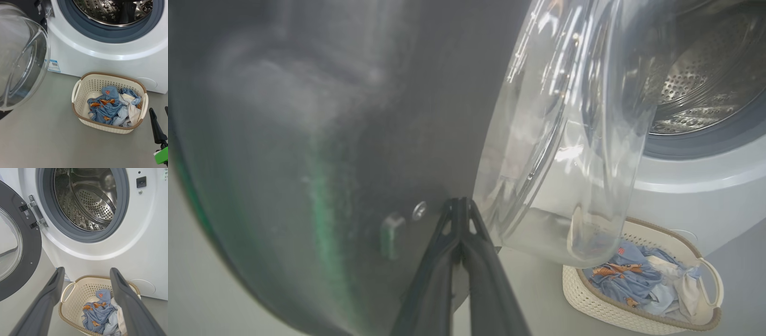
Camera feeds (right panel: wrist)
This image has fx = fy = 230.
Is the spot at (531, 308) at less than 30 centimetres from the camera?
No.

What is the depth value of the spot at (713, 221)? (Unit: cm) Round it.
50 centimetres.

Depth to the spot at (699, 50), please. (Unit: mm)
554 millimetres.

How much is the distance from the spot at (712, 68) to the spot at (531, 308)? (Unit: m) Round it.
0.76 metres.

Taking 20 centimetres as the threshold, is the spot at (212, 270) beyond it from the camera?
Yes.

